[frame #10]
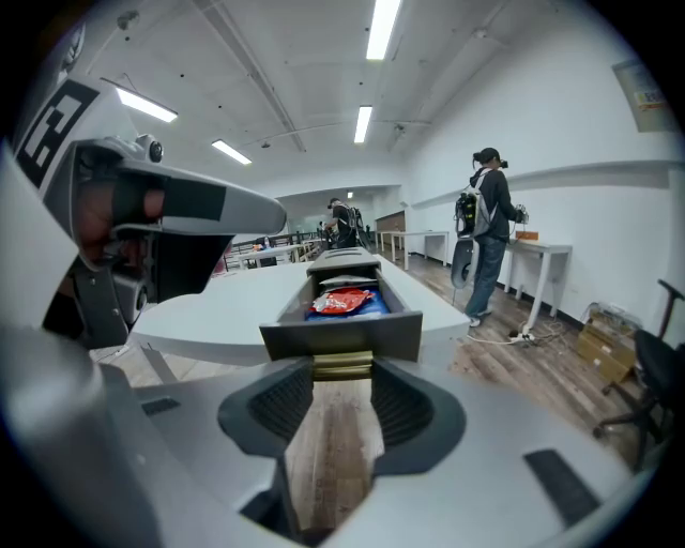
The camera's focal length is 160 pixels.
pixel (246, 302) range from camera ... 33 cm
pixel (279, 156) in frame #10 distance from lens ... 372 cm
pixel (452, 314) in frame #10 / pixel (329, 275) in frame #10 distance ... 19 cm
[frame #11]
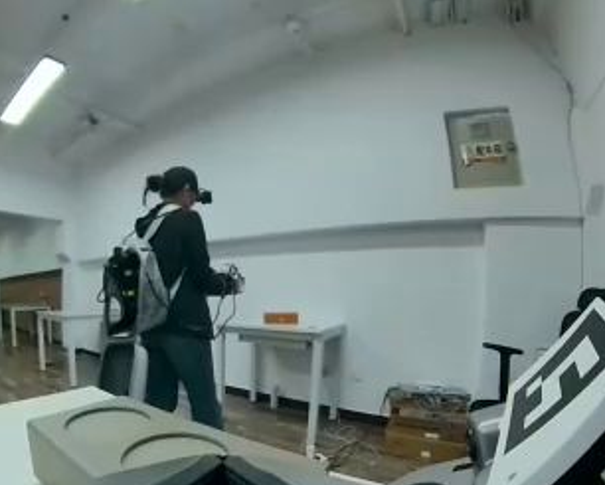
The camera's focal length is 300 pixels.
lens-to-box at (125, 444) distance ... 16 cm
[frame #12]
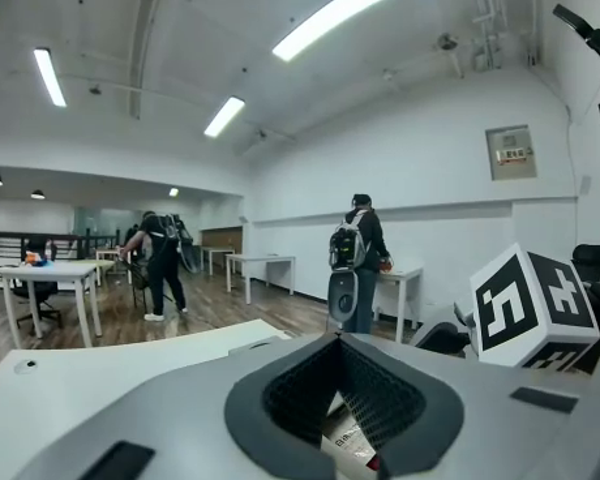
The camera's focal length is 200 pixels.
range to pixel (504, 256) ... 9 cm
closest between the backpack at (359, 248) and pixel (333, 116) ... the backpack at (359, 248)
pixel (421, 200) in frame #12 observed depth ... 189 cm
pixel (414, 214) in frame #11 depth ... 212 cm
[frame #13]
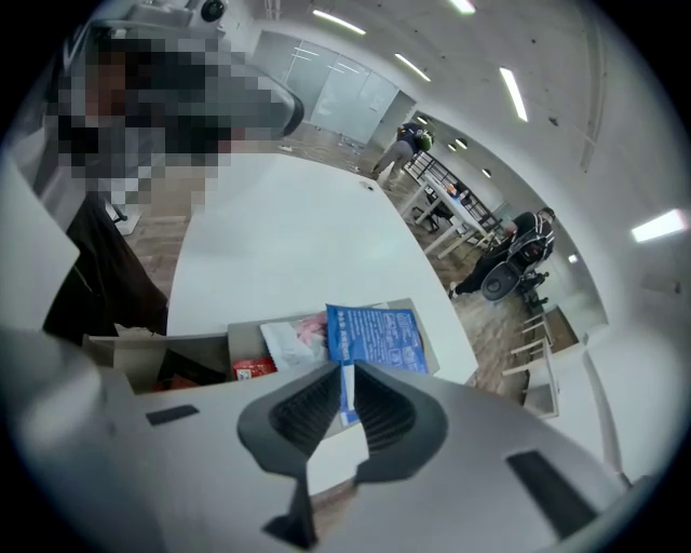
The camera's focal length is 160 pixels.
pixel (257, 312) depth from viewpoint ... 20 cm
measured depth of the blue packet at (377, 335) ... 15 cm
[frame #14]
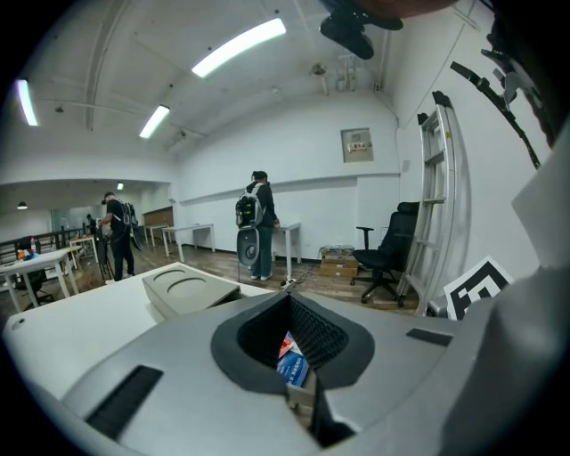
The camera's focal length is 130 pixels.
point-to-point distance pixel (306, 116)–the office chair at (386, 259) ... 245 cm
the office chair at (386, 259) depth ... 116 cm
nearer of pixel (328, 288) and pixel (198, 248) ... pixel (328, 288)
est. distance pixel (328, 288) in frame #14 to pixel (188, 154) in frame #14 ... 461 cm
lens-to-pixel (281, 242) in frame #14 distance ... 253 cm
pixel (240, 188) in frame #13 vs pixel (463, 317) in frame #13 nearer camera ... pixel (240, 188) in frame #13
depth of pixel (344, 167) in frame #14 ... 188 cm
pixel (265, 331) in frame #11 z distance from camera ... 185 cm
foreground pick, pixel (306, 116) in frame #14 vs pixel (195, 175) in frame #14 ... pixel (306, 116) in frame #14
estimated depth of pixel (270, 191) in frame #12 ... 411 cm
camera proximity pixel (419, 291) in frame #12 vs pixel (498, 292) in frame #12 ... pixel (498, 292) in frame #12
